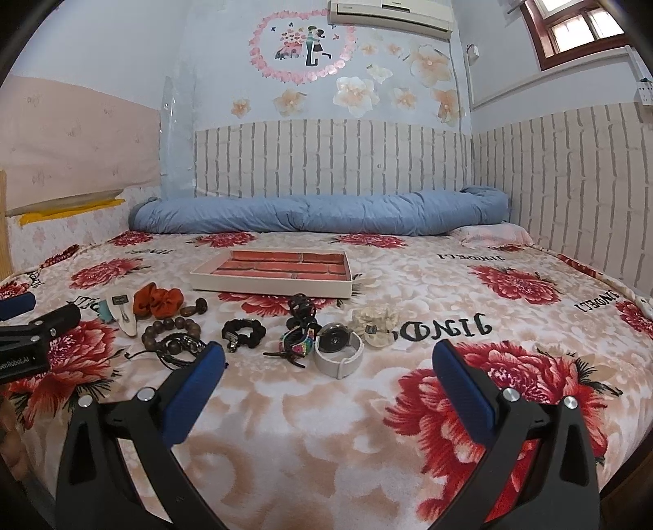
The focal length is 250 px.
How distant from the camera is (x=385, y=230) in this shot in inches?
42.36

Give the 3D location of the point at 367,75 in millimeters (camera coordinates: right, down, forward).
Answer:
(255, -1214, 1236)

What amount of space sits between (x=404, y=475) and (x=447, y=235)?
113.9 centimetres

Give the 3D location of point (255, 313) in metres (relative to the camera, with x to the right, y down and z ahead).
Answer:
(-0.120, 0.077, 0.403)

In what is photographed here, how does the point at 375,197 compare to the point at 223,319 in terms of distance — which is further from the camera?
the point at 375,197

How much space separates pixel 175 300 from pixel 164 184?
1450 mm

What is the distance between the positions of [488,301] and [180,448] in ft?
1.776

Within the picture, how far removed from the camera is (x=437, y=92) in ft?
4.093

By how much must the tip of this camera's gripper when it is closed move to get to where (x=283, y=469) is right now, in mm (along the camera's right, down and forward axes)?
(-33, 112, 9)

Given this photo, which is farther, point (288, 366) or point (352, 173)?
point (352, 173)

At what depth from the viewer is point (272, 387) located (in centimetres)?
22.9

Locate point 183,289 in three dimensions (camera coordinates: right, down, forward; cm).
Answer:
(-30.9, 4.8, 47.7)

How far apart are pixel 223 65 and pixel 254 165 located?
82.3 centimetres

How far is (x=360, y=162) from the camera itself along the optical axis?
141.9cm

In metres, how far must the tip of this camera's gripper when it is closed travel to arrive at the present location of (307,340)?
0.180

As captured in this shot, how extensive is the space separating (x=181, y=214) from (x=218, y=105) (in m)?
0.825

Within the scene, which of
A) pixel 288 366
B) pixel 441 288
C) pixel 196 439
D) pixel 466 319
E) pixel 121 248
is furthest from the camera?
pixel 121 248

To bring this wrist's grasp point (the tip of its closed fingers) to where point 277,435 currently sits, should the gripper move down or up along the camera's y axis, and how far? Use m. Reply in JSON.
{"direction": "down", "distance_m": 0.102}

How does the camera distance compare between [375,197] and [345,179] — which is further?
[345,179]

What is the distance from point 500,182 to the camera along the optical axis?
110.9 centimetres

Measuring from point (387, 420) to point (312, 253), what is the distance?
0.538m

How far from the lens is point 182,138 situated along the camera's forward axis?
132.4 centimetres

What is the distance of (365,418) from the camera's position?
195 millimetres

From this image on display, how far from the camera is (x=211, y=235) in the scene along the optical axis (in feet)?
3.442

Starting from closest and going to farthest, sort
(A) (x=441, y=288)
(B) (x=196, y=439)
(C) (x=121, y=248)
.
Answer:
(B) (x=196, y=439)
(A) (x=441, y=288)
(C) (x=121, y=248)

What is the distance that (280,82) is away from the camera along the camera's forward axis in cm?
125.3

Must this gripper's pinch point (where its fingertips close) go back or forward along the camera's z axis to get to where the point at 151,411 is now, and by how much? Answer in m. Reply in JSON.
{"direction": "back", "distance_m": 0.075}
